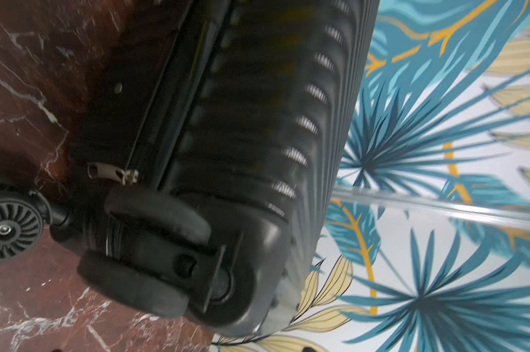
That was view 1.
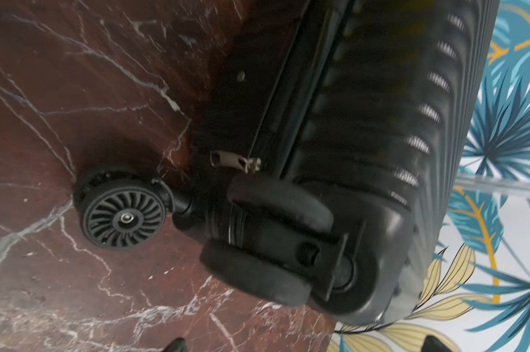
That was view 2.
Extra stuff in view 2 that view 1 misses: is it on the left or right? left
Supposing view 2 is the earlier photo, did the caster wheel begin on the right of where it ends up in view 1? yes
